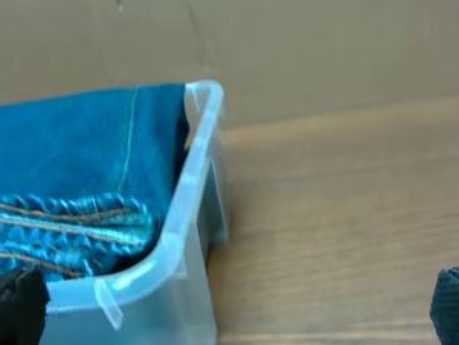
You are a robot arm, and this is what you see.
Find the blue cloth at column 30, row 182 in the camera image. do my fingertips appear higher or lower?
In the camera image, the fingertips appear lower than the blue cloth at column 30, row 182.
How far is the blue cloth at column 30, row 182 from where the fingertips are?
The fingertips are 28.8 centimetres from the blue cloth.
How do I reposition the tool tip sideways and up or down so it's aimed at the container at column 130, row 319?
Correction is 5.7 centimetres to the left and 10.4 centimetres down.
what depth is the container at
Close to 21.6 centimetres.
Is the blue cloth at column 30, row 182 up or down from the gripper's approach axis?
In the gripper's frame, pointing straight at the blue cloth at column 30, row 182 requires the gripper to move down.
